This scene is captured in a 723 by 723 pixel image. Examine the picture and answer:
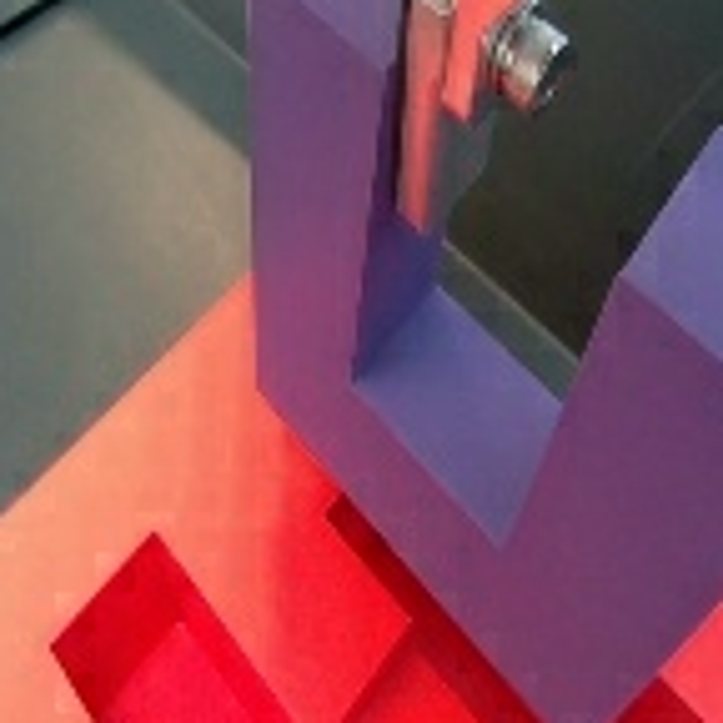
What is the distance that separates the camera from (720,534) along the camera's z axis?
11.9cm

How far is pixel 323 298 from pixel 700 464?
0.08 meters

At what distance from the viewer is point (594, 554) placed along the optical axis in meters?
0.14

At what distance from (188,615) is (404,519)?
0.258 ft

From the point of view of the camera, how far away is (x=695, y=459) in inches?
4.53

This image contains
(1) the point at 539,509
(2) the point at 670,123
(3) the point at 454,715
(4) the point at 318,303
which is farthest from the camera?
(2) the point at 670,123

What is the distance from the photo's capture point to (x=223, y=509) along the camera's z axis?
0.21m

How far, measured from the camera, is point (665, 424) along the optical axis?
11.6 centimetres

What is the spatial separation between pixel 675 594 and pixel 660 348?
0.126 feet

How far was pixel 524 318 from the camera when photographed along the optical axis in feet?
1.03

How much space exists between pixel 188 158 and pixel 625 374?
27.0cm

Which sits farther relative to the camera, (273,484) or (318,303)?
(273,484)

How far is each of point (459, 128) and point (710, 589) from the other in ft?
0.22

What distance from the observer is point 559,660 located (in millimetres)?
167

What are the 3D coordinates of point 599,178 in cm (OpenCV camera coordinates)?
(8.5, -4.9, 28.0)

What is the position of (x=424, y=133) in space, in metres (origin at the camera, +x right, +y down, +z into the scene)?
(0.010, -0.029, 0.129)

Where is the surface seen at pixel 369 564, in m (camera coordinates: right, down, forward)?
(0.002, 0.042, 0.221)

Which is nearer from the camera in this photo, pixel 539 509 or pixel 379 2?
pixel 379 2

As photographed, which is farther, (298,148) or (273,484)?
(273,484)

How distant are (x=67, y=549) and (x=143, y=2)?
0.27 metres

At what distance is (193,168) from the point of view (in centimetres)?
34.7

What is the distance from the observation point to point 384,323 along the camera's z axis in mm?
174

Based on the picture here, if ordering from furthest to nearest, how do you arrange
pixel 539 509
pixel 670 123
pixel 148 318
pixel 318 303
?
pixel 148 318 > pixel 670 123 > pixel 318 303 > pixel 539 509
